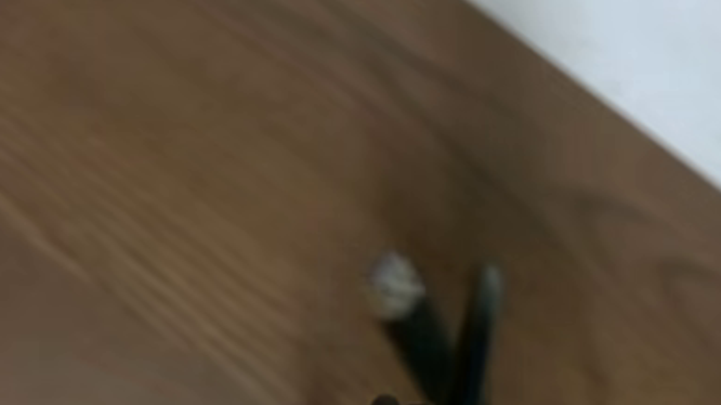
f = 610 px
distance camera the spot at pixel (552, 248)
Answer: 43.7 cm.
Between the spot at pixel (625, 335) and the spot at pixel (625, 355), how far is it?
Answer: Approximately 1.5 cm.
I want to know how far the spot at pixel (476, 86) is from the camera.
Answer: It's 47.8 cm away.
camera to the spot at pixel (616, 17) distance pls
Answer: Maybe 42.8 cm.
